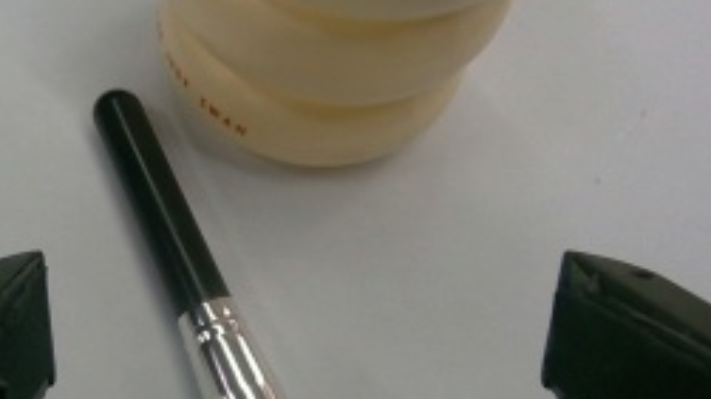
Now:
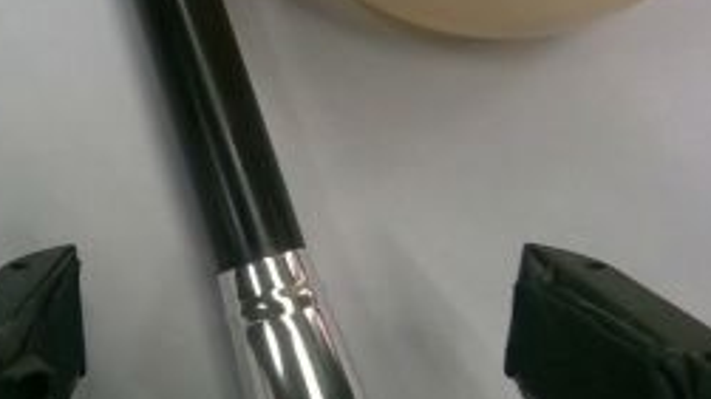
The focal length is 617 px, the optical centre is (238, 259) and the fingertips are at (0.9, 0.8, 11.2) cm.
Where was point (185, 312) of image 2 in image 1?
[156, 357]
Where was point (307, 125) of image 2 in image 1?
[227, 227]
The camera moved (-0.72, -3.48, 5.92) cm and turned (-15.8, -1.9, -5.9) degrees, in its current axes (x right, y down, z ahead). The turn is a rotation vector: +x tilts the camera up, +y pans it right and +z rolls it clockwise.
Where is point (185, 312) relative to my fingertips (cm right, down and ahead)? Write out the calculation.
Same point in image 1: (156, 357)
Lens distortion: small
Corrected for the turn = (156, 357) rotated by (15.8, 1.9, 5.9) degrees = (176, 178)
Disparity in y = 178 - 312 = -134 px
Pixels from centre = 178 - 259 = -81 px
Depth = (focal length × move down - pixels from centre × move ahead) / disparity = (617 × (-3.48) - (-81) × 5.92) / (-134) = (-2147.16 - (-479.52)) / (-134) = -1667.64 / (-134) = 12.4 cm
Right of the camera = (x - centre x) × depth / focal length = (185 - 238) × 12.4 / 617 = -1.1 cm
Down from the camera = (y - centre y) × depth / focal length = (312 - 259) × 12.4 / 617 = 1.1 cm
Offset = (right, down, depth) - fingertips = (-1.1, 1.1, 12.4) - (0.9, 0.8, 11.2) = (-2.0, 0.3, 1.2) cm
Between the fingers? maybe
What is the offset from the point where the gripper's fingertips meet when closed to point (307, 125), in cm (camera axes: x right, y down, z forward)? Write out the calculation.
Same point in image 1: (227, 227)
Lens distortion: small
Corrected for the turn = (227, 227) rotated by (15.8, 1.9, 5.9) degrees = (260, 50)
Disparity in y = 50 - 125 = -75 px
Pixels from centre = 50 - 259 = -209 px
Depth = (focal length × move down - pixels from centre × move ahead) / disparity = (617 × (-3.48) - (-209) × 5.92) / (-75) = (-2147.16 - (-1237.28)) / (-75) = -909.88 / (-75) = 12.1 cm
Right of the camera = (x - centre x) × depth / focal length = (307 - 238) × 12.1 / 617 = 1.4 cm
Down from the camera = (y - centre y) × depth / focal length = (125 - 259) × 12.1 / 617 = -2.6 cm
Offset = (right, down, depth) - fingertips = (1.4, -2.6, 12.1) - (0.9, 0.8, 11.2) = (0.5, -3.4, 0.9) cm
Between the fingers? no
